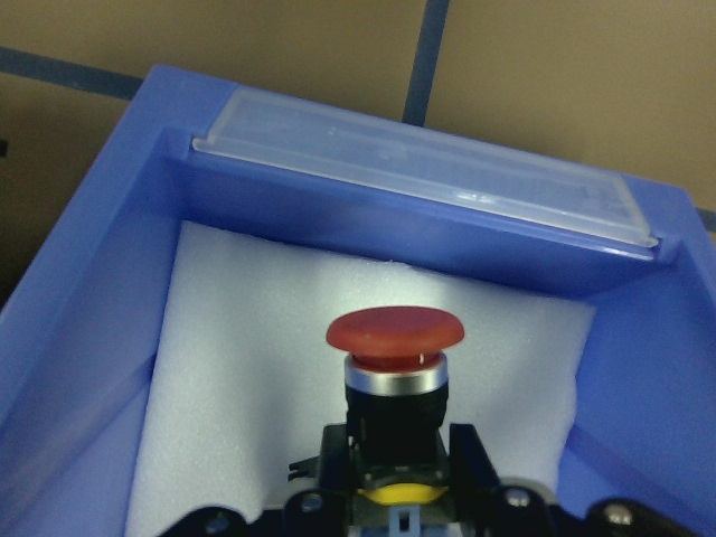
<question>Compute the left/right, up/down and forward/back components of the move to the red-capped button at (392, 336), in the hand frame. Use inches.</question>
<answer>Roughly 0.1 inches to the left, 1.7 inches up and 0.8 inches back.</answer>
